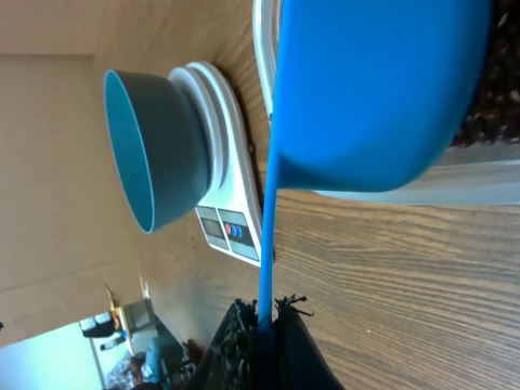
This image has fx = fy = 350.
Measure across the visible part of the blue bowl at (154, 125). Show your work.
Real size ≈ 13.8 cm
Edges: (141, 73), (177, 217)
Size in the image = √((177 - 141)² + (217 - 73)²) = 148 px
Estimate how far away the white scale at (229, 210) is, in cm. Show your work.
Real size ≈ 21.6 cm
Edges: (198, 62), (238, 258)
Size in the image = √((238 - 198)² + (258 - 62)²) = 200 px
Distance = focal length × real size / size in the image = 350 × 21.6 / 200 = 37.8 cm
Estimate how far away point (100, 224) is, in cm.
107.2
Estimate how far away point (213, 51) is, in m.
0.370
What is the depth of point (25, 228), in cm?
95.6
